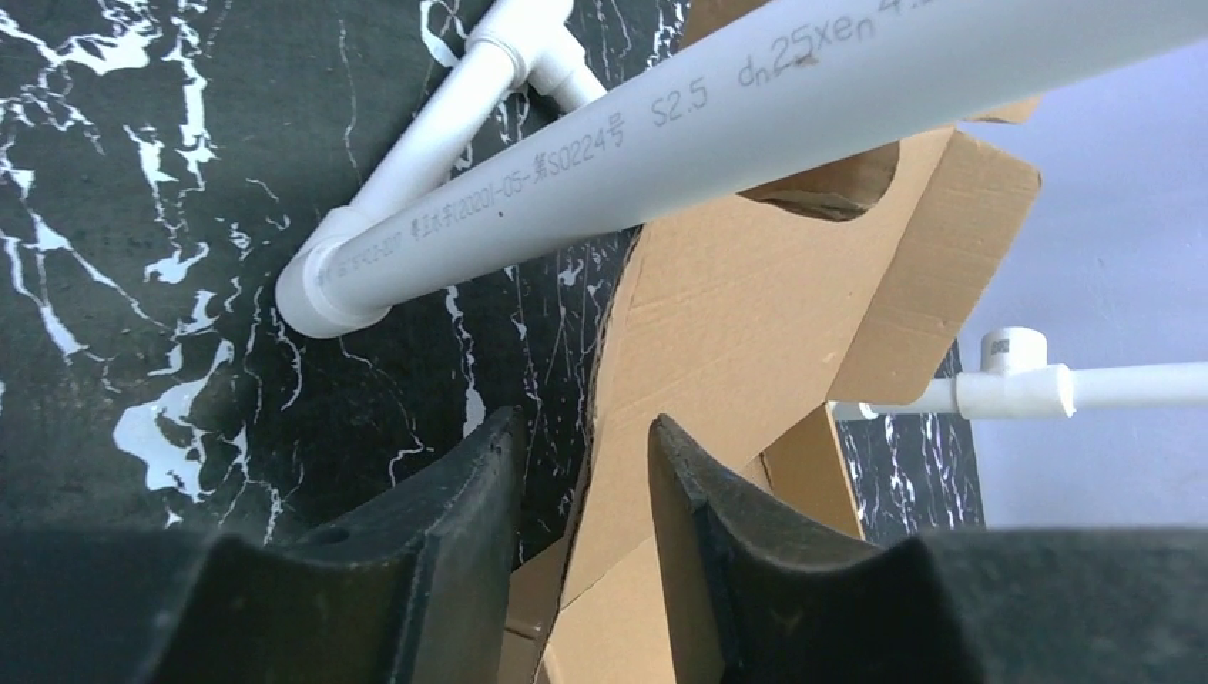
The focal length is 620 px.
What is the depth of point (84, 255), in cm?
20.5
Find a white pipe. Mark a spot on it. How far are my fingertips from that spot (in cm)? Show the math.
Where the fingertips would meet: at (583, 421), depth: about 14.9 cm
White pipe: at (824, 77), depth: about 8.1 cm
Forward = object depth - fingertip depth = 8.1 - 14.9 = -6.8 cm
Right of the fingertips: about 3.3 cm
Down from the fingertips: about -5.4 cm
Total distance = sqrt(forward^2 + right^2 + down^2) = sqrt((-6.8)^2 + 3.3^2 + (-5.4)^2) = 9.3 cm
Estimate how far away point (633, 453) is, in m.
0.214
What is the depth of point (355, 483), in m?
0.257
